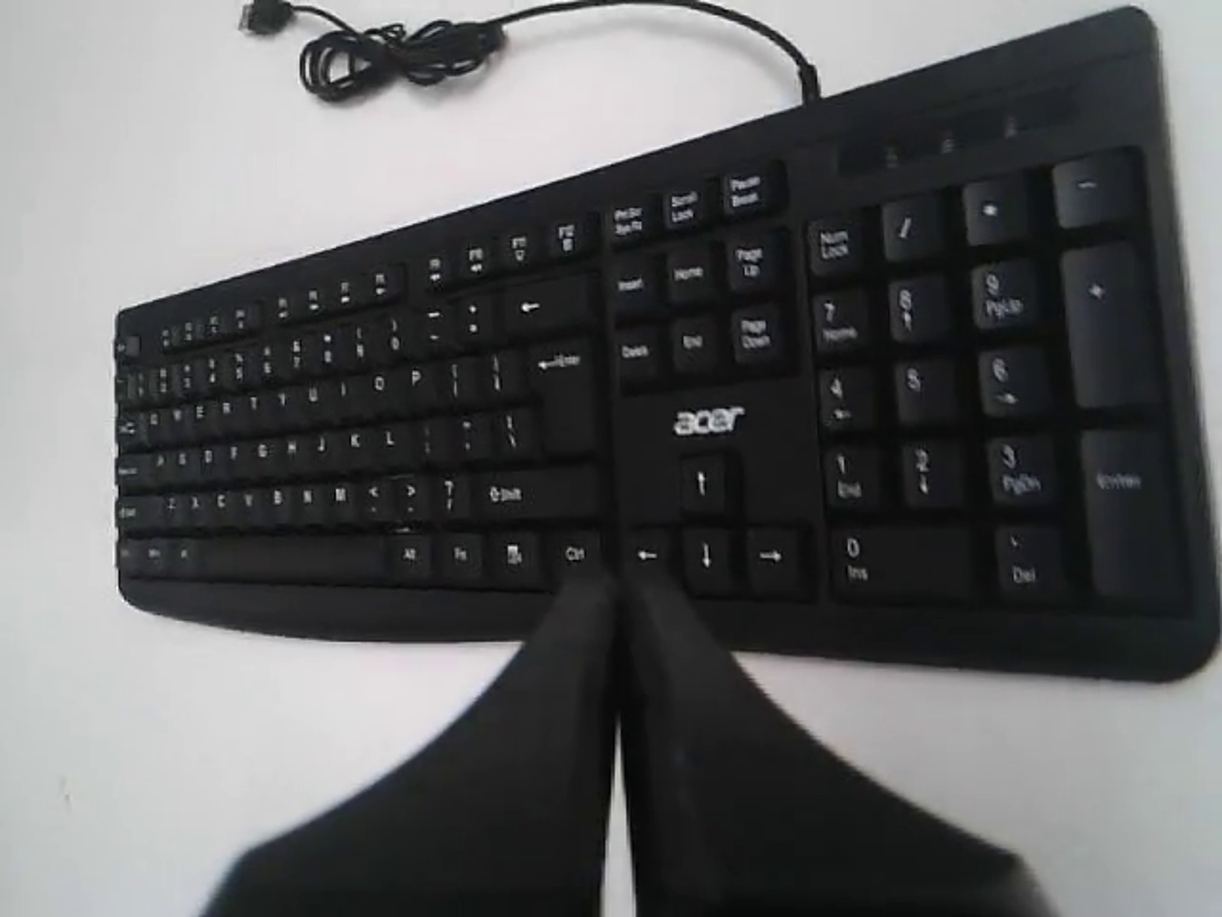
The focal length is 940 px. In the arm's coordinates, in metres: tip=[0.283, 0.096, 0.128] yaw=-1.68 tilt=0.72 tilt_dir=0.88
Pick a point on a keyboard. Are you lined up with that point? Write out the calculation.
Keyboard: at (837, 362)
Going straight down, the gripper lands at: (918, 577)
Error right in the picture ~ -0.022 m
Error up in the picture ~ 0.051 m
Picture right, in the arm's axes = (cos(yaw), sin(yaw)) = (cos(-1.68), sin(-1.68)) = (-0.109, -0.994)
Picture up, in the arm's axes = (-sin(yaw), cos(yaw)) = (0.994, -0.109)
Move = error right * picture right + error up * picture up = -0.022 * (-0.109, -0.994) + 0.051 * (0.994, -0.109) = (0.053, 0.016) m
Target = tip + move = (0.283, 0.096) + (0.053, 0.016) = (0.336, 0.112) m
Distance to move = sqrt(0.053**2 + 0.016**2) = 0.055 m
Lined up (within 0.02 m)? 0.055 >= 0.02, so no
